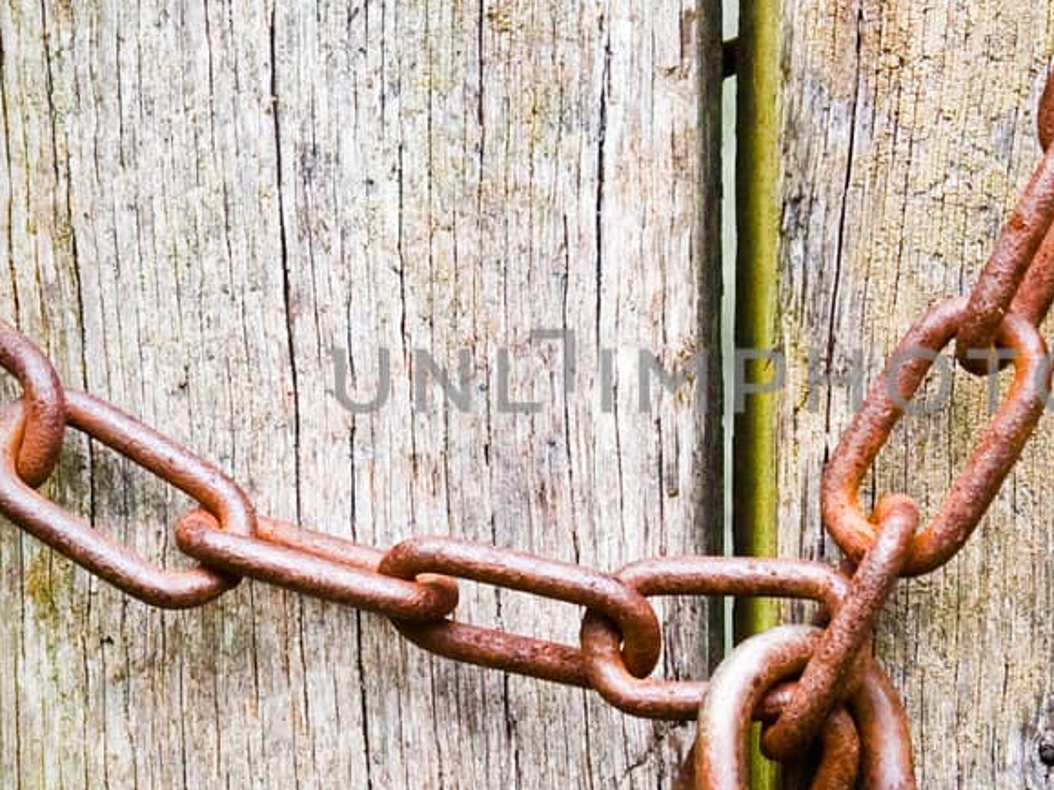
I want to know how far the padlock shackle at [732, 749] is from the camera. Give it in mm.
approx. 642 millimeters
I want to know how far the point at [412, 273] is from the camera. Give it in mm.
approx. 700 millimeters
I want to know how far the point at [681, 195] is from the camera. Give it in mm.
approx. 703 millimeters
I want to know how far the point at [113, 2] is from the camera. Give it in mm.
approx. 702 millimeters
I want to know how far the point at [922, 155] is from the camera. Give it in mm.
approx. 698 millimeters
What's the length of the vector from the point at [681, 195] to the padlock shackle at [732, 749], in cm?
approx. 13.5 centimeters
